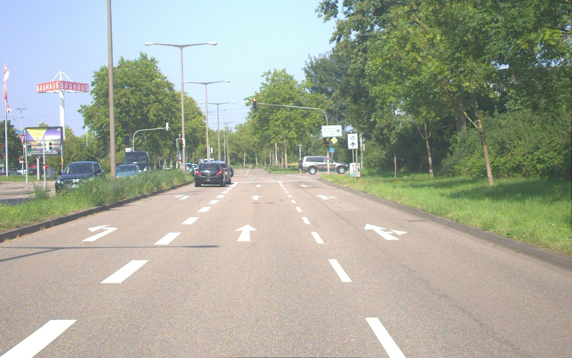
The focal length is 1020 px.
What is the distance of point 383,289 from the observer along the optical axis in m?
12.0

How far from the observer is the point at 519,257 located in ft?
52.6

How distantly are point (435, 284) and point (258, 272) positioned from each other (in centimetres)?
257

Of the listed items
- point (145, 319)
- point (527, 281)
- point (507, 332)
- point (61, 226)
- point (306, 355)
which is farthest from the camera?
point (61, 226)

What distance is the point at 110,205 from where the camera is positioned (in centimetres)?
3116

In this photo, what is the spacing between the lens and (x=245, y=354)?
814cm

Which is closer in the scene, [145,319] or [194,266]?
[145,319]

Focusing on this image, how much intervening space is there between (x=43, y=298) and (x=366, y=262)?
5662 millimetres

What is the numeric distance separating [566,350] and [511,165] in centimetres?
3613

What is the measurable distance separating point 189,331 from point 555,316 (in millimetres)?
3511

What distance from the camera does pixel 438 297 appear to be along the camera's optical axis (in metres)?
11.3

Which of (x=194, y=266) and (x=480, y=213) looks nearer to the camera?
(x=194, y=266)

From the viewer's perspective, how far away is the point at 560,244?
51.5ft

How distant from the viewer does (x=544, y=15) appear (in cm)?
2305

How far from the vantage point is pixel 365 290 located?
12.1m

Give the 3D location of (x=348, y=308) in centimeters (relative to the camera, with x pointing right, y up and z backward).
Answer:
(67, -137, -1064)

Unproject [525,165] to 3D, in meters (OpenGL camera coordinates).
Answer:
(10.04, 0.40, -42.44)

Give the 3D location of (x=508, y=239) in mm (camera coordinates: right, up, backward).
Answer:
(3961, -1129, -18049)

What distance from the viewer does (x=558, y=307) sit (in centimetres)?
1059

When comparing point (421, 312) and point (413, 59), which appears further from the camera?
point (413, 59)

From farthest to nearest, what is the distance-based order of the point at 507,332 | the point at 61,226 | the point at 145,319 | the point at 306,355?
the point at 61,226 → the point at 145,319 → the point at 507,332 → the point at 306,355

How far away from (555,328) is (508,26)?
15063mm

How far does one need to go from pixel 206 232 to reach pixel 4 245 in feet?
15.4
